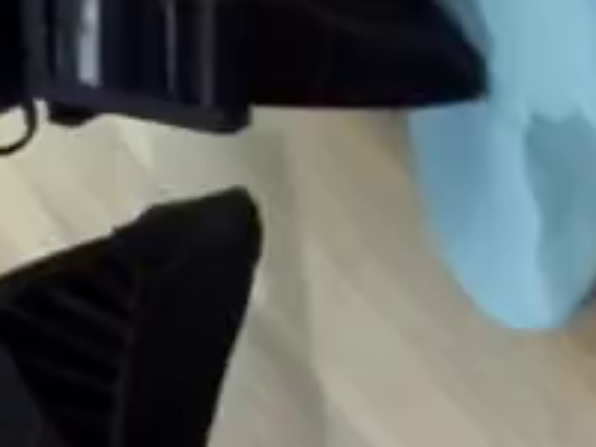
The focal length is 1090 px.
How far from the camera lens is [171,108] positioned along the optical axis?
25.4cm

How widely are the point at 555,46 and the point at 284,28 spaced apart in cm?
6.2

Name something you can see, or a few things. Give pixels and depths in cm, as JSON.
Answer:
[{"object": "plate", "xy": [531, 61], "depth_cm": 24.7}]

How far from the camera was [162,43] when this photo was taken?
0.250 meters

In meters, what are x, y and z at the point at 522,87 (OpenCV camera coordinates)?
(0.053, -0.032, 0.252)

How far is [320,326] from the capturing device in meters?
0.383

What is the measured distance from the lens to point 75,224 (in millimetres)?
548

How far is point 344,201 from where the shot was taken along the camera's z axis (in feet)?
1.165

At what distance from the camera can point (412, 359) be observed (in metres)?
0.342

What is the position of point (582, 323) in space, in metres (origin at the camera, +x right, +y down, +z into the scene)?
(0.073, 0.026, 0.276)

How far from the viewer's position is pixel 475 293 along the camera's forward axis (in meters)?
0.272

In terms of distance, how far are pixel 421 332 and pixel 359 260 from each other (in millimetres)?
34

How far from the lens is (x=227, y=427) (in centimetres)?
45.8
